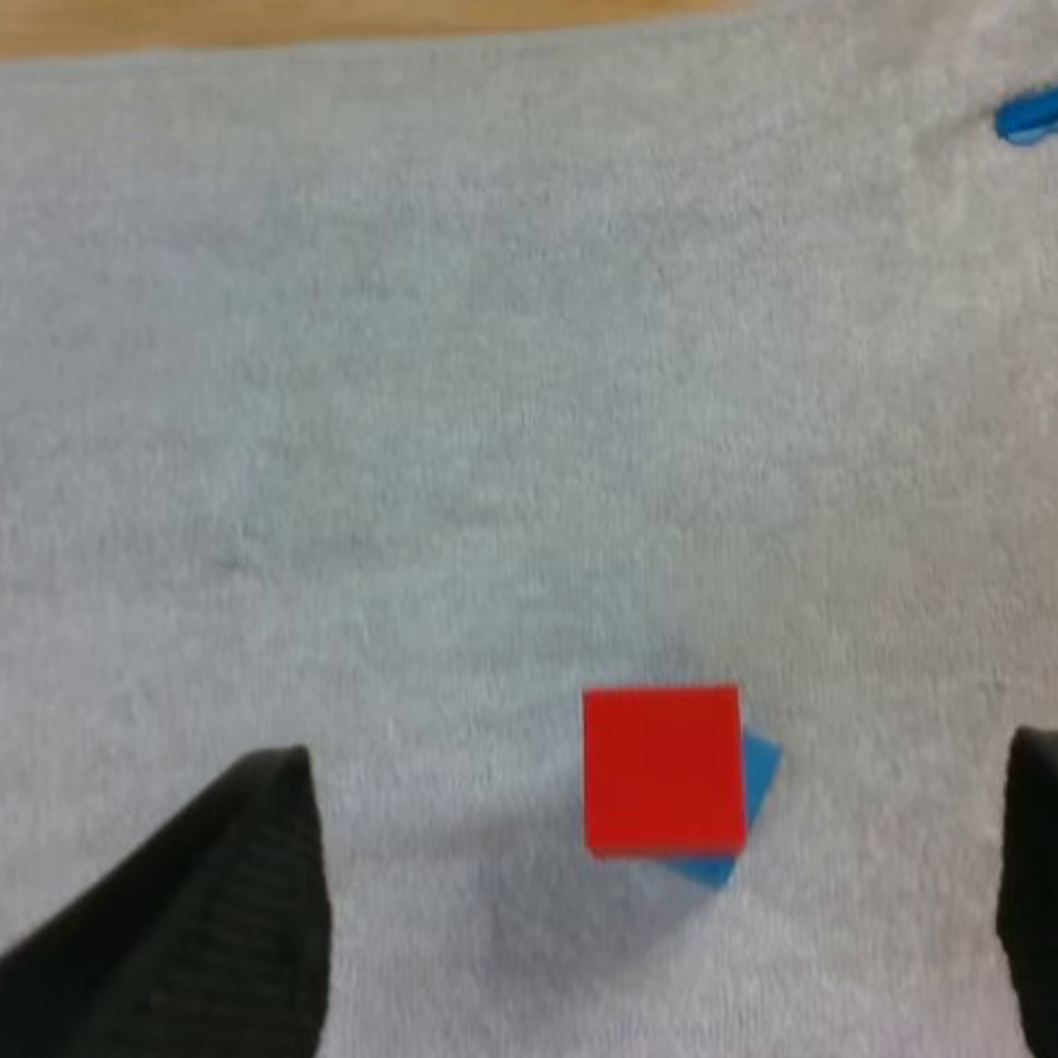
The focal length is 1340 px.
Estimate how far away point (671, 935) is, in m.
0.38
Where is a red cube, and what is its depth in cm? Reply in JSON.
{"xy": [664, 759], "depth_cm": 32.4}
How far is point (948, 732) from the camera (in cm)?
39.6
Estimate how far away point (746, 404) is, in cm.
43.0
